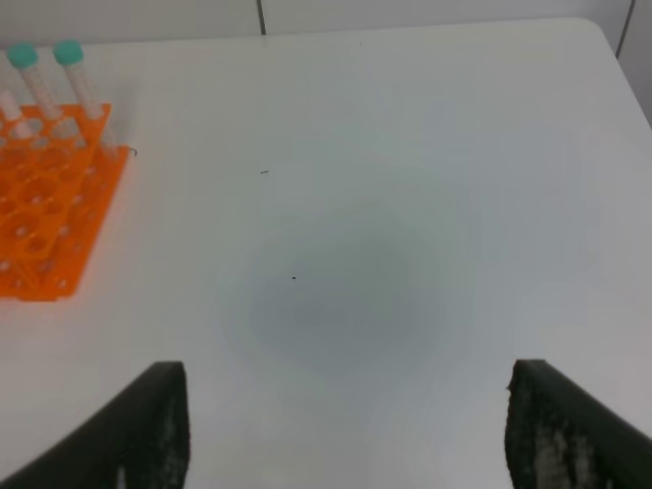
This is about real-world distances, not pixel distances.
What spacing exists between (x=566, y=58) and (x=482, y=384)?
1.238 feet

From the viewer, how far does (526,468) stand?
0.12 meters

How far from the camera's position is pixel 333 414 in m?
0.39

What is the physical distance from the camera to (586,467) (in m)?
0.10

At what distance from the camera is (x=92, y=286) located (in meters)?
0.47

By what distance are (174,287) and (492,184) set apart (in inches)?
10.47

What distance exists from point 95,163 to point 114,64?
0.639 feet

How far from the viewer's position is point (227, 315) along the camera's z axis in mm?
442

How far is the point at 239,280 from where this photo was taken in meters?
0.46

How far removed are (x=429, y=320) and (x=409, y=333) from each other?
0.02 metres

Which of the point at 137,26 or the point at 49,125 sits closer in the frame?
the point at 49,125

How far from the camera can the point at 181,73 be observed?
0.64m

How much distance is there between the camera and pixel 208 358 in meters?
0.42

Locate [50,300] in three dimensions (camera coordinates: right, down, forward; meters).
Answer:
(-0.203, 0.040, 0.456)

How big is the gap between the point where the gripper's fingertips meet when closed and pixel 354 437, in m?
0.27

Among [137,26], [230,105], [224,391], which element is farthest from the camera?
[137,26]

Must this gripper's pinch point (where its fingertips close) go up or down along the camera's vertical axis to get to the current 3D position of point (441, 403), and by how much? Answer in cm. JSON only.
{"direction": "down", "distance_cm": 6.9}

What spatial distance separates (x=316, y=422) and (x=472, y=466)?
3.76 inches

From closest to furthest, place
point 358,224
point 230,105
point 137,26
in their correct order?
point 358,224 < point 230,105 < point 137,26

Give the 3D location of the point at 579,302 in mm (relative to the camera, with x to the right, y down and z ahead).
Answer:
(173, 39, 431)

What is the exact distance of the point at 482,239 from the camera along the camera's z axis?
1.550 ft

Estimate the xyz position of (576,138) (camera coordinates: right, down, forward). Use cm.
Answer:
(21.4, -9.3, 54.2)

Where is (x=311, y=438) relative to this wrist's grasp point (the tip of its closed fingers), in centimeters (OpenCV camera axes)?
(-1.3, 8.8, 26.0)

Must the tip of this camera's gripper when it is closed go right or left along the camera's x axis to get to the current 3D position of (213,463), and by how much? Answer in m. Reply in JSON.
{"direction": "left", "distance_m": 0.071}

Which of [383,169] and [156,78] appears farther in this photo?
[156,78]

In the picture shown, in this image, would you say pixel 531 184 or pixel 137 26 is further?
pixel 137 26

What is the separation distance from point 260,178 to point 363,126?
11.1 centimetres
